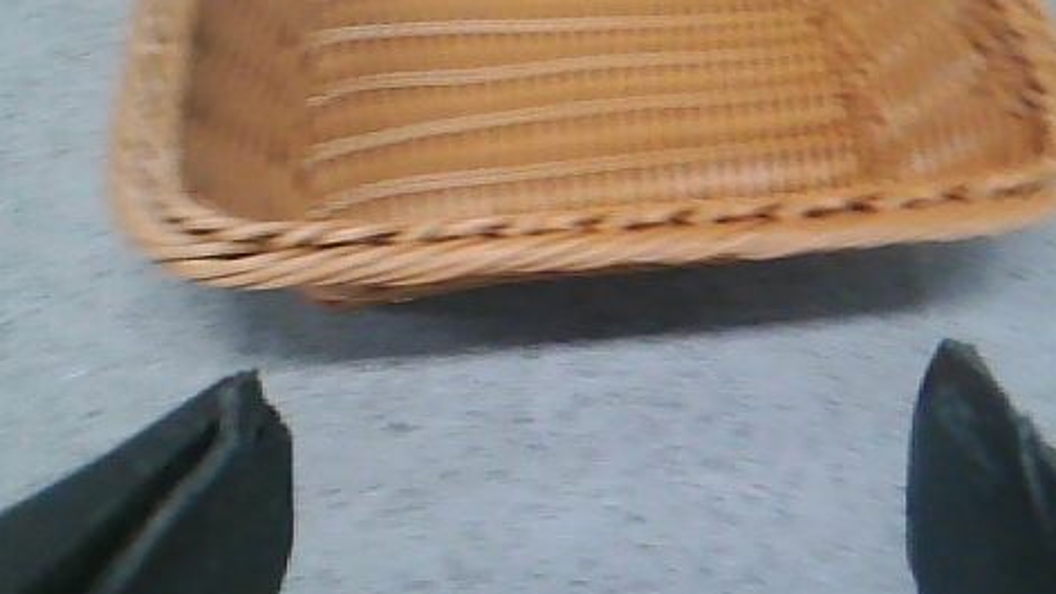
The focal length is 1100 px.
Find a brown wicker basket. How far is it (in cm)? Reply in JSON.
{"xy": [586, 236], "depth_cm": 24.9}
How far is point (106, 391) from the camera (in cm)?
29.0
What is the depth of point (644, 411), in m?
0.299
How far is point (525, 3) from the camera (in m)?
0.370
